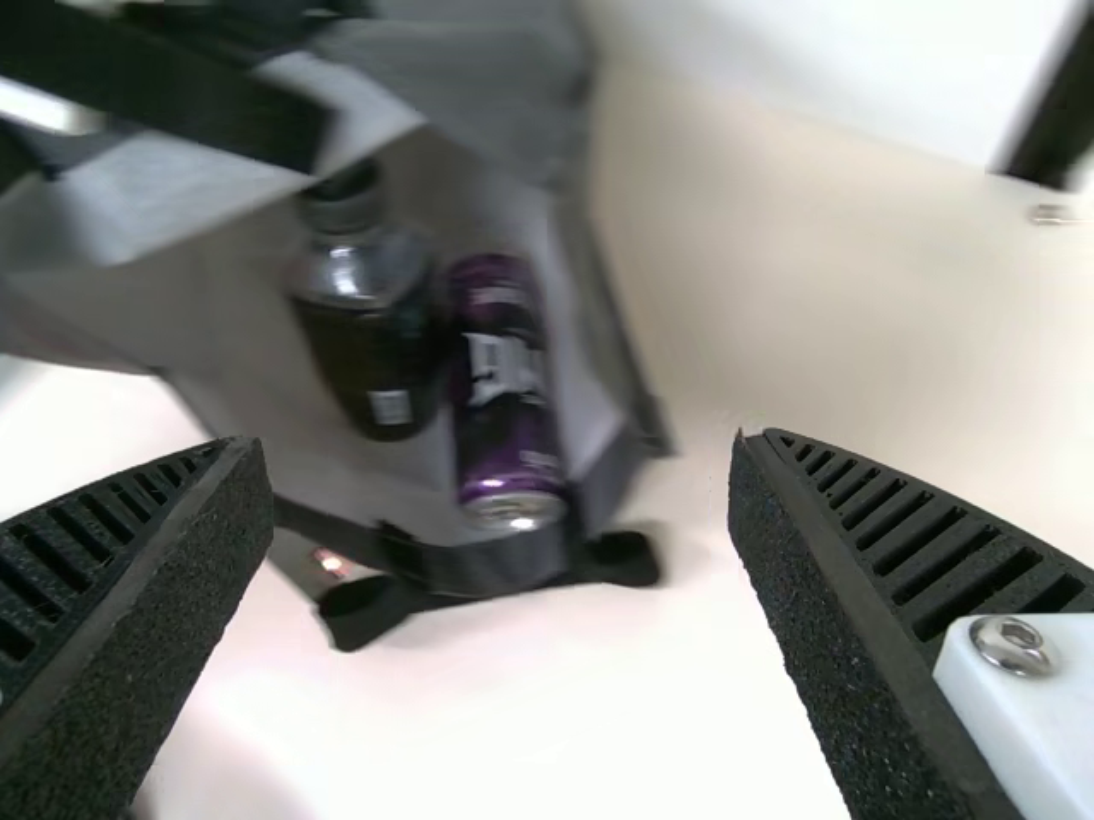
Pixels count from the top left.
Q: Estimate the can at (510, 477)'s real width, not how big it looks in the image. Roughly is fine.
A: 5 cm
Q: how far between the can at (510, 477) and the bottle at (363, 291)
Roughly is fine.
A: 11 cm
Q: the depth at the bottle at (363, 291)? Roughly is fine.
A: 31 cm
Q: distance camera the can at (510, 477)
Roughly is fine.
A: 32 cm
